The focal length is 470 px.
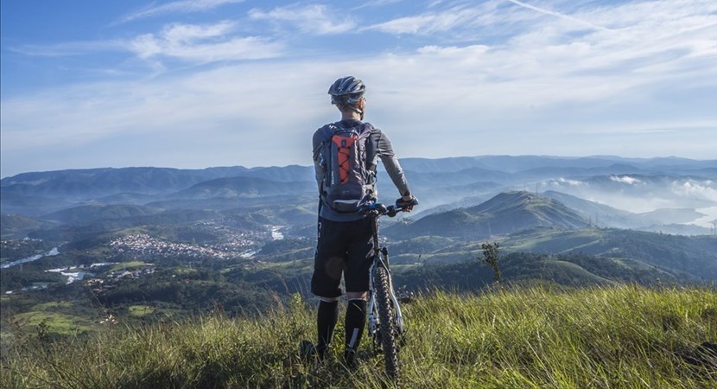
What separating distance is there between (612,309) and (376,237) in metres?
2.41

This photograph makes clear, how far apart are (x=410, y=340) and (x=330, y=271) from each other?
1.01m

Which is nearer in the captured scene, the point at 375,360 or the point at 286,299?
the point at 375,360

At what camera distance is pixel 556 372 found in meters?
3.00

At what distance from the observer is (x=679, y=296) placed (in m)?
4.98

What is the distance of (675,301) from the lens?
15.5 ft

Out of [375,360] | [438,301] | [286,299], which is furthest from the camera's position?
[286,299]

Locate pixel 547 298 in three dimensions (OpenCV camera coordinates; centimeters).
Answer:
(225, 124, 555)

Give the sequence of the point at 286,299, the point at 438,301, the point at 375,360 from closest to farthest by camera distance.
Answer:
1. the point at 375,360
2. the point at 438,301
3. the point at 286,299

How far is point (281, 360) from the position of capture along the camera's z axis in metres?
4.34

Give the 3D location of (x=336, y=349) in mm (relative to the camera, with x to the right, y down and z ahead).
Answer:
(-222, 1560, 4691)

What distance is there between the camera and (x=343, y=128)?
4.57 metres

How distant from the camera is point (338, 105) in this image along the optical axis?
4652 millimetres

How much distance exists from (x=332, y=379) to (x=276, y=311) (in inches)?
93.1

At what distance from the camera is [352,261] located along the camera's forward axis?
452 centimetres

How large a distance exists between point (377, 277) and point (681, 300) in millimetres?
3173

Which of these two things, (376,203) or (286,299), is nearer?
(376,203)

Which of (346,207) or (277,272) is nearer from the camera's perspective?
(346,207)

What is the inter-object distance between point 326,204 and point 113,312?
4.47 m

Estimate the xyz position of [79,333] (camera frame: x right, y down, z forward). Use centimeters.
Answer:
(-443, 220, 741)

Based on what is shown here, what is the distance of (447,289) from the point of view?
7.14m

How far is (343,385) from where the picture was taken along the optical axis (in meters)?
3.80

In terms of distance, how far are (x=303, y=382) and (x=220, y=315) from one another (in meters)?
2.97
